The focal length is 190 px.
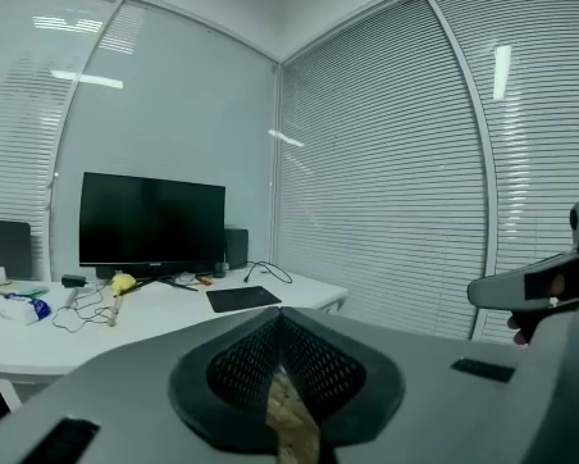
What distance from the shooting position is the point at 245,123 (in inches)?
43.81

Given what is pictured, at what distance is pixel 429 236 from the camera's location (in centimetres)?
70.0

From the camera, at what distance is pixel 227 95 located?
3.276 feet

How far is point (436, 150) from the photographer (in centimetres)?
65.3

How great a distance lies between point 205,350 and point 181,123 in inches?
44.59

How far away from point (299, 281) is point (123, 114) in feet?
4.000

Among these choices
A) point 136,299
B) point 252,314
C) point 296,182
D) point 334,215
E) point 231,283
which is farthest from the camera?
point 296,182

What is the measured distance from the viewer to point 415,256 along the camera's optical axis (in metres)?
0.743

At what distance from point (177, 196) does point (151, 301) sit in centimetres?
42.2

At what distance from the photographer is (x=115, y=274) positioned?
0.648 m

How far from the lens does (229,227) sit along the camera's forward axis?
110.2 centimetres

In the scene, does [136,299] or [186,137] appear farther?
[186,137]

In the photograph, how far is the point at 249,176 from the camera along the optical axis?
45.87 inches

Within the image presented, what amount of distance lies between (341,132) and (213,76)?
86.3cm

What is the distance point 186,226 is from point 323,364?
0.813 metres

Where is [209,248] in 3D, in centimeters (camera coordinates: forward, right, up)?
(81.9, -35.5, -7.5)

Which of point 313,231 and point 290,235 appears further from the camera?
point 290,235

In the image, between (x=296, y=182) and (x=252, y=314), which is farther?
(x=296, y=182)

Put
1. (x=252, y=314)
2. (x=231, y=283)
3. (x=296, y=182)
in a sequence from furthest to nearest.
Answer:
(x=296, y=182)
(x=231, y=283)
(x=252, y=314)

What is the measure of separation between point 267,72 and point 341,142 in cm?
89.3

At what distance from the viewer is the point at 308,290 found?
86.9 cm

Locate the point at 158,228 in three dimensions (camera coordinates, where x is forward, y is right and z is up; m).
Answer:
(0.676, -0.522, 0.005)

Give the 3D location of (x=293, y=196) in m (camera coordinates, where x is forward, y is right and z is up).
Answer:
(1.220, 0.029, 0.226)
